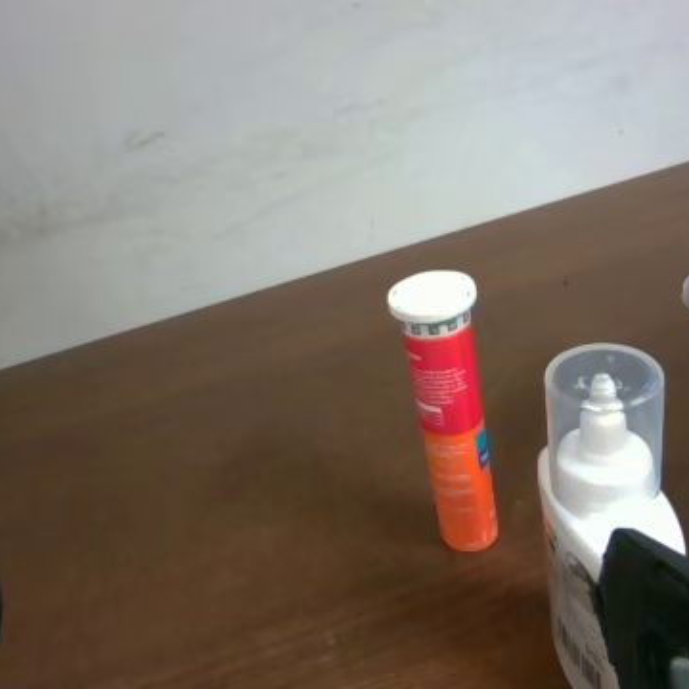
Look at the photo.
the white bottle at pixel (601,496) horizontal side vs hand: right
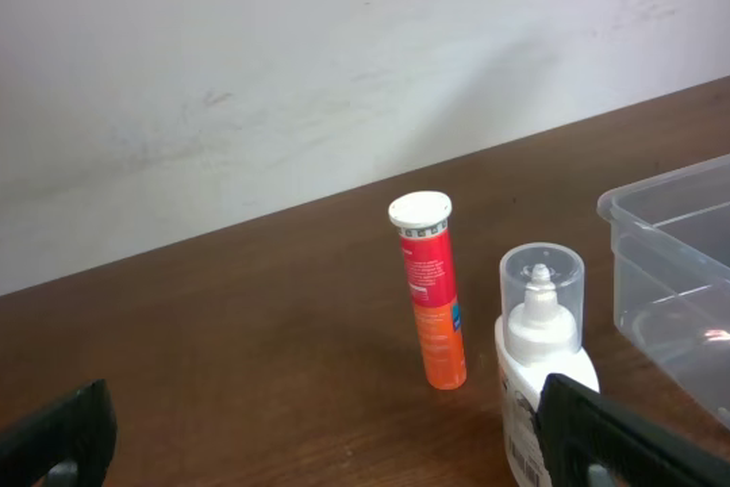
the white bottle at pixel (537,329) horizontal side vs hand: right
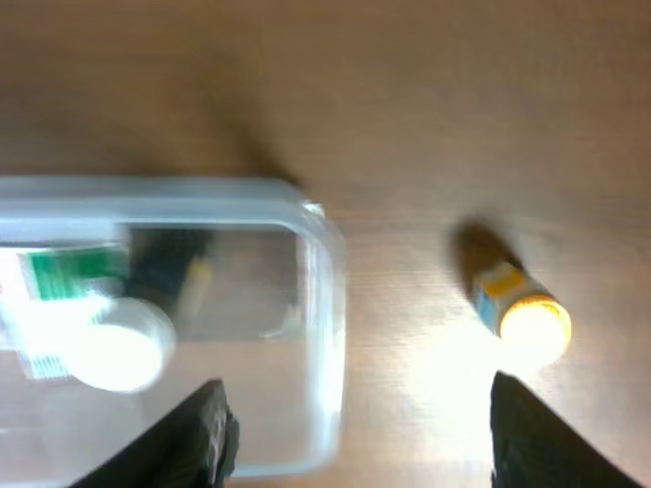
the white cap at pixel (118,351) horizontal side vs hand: left
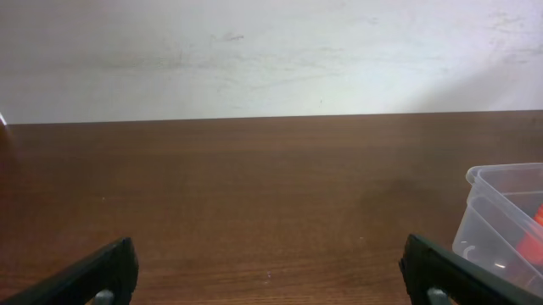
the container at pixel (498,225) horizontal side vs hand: right
